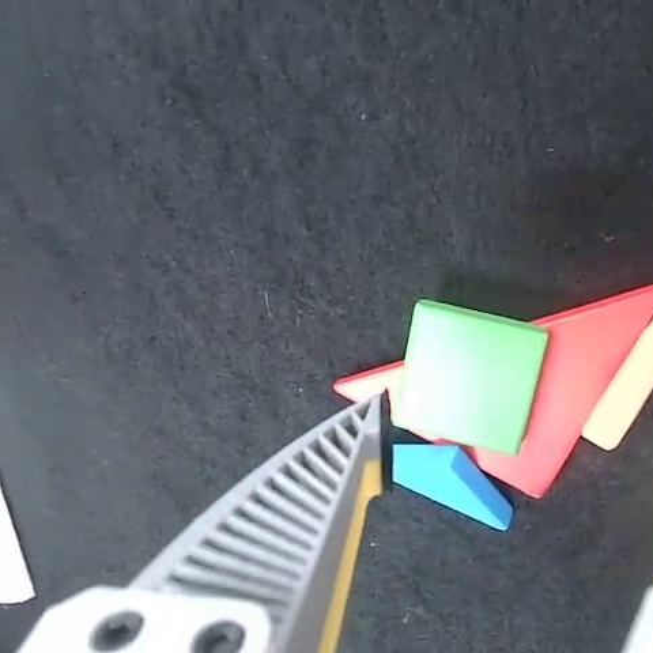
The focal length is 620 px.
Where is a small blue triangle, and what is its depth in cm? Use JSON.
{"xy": [453, 480], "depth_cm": 16.9}
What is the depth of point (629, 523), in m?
0.181
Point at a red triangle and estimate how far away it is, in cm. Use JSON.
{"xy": [578, 366], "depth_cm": 16.2}
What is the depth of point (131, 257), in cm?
18.8
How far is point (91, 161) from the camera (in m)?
0.183
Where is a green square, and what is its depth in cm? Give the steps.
Position in the image: (467, 374)
Edge pixels: (405, 360), (534, 393)
Size in the image = sqrt((534 - 405)^2 + (393 - 360)^2) = 133 px
Physical size: about 3.4 cm
Depth = focal length * physical size / size in the image = 620 * 3.4 / 133 = 15.8 cm
